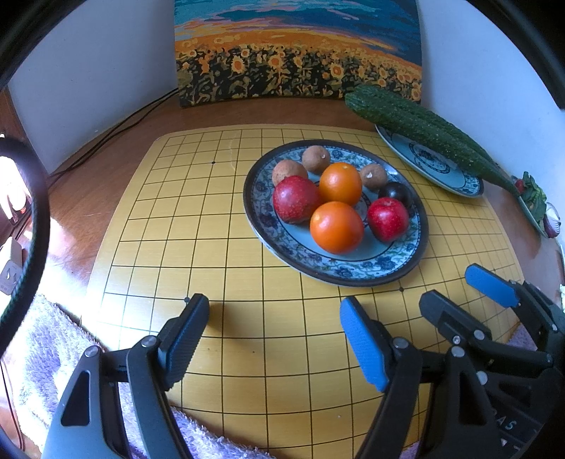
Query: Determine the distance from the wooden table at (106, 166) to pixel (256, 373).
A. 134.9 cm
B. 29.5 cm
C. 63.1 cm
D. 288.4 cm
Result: B.
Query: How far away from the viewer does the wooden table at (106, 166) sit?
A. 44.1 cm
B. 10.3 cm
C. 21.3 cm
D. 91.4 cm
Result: C.
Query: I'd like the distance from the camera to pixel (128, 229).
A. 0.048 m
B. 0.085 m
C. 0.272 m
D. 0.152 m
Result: D.
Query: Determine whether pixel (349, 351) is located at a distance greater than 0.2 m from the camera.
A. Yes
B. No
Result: B.
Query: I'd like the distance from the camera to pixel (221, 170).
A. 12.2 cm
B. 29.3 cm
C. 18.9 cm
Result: C.
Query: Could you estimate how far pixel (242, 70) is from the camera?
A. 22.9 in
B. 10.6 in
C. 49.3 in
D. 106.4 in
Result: B.
